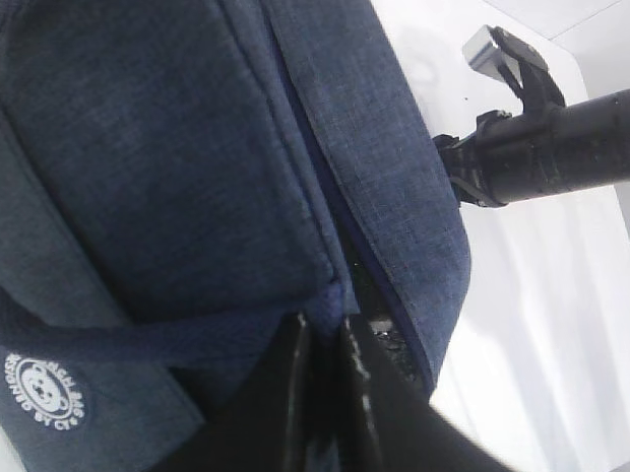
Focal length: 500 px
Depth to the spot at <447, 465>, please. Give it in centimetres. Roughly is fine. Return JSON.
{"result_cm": 6}
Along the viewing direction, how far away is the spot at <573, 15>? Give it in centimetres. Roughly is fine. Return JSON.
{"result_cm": 64}
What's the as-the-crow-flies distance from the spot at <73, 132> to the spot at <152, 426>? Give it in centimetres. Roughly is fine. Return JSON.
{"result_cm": 8}
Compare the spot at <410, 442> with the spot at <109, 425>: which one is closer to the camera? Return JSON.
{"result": "spot at <410, 442>"}
